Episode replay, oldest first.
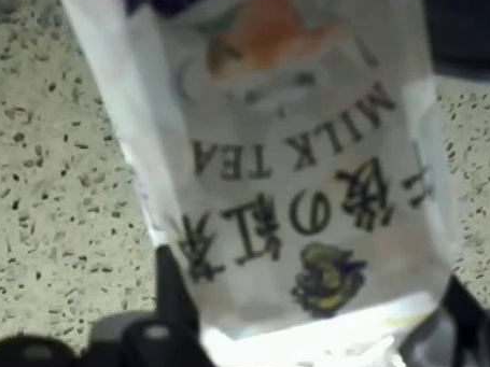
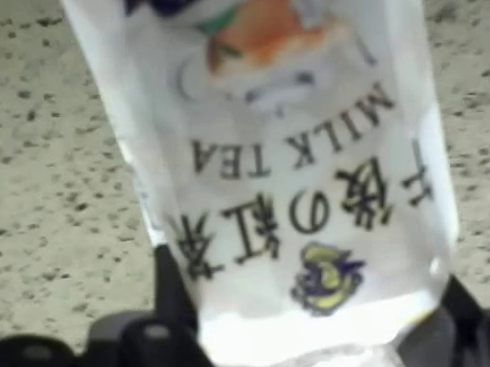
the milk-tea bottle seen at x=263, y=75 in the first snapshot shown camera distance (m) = 0.12
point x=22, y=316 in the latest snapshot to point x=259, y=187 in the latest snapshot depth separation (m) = 0.12
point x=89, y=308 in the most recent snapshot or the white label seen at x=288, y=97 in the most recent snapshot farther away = point x=89, y=308 in the most recent snapshot
